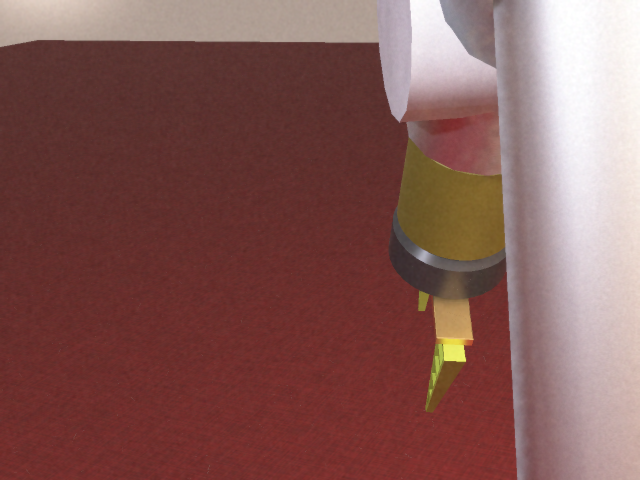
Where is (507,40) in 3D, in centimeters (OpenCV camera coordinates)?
(5.3, -5.6, 28.1)

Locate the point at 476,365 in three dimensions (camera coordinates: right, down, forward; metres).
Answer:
(0.221, 0.177, 1.408)

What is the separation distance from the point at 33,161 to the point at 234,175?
2.161 ft

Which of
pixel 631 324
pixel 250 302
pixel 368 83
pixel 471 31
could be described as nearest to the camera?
pixel 631 324

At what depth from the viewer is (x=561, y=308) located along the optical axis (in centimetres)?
27.4

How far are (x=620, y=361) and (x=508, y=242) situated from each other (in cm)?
4.9

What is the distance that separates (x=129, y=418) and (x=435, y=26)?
39.15 inches

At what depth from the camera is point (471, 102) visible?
448mm

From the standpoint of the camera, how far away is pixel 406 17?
42.9 cm

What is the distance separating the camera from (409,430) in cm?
124.1

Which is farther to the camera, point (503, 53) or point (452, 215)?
point (452, 215)

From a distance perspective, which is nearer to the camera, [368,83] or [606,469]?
[606,469]

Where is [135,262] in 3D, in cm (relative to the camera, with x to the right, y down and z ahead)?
(-35.6, 4.3, 192.1)

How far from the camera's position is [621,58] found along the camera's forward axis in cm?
25.6

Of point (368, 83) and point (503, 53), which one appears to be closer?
point (503, 53)

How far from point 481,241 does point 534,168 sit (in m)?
0.26

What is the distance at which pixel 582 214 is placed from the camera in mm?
265

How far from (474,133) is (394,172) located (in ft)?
6.61

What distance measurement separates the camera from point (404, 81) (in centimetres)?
44.6

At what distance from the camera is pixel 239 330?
5.162ft

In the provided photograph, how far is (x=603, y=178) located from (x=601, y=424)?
2.63 inches

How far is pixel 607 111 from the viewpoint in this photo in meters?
0.26

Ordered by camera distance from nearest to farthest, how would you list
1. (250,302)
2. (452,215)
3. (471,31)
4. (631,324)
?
(631,324) → (471,31) → (452,215) → (250,302)
